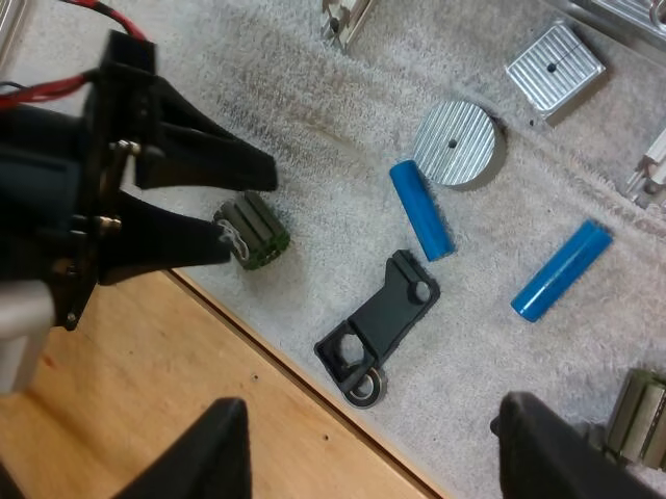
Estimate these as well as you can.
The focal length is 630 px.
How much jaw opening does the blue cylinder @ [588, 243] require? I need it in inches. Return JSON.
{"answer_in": 0.7}
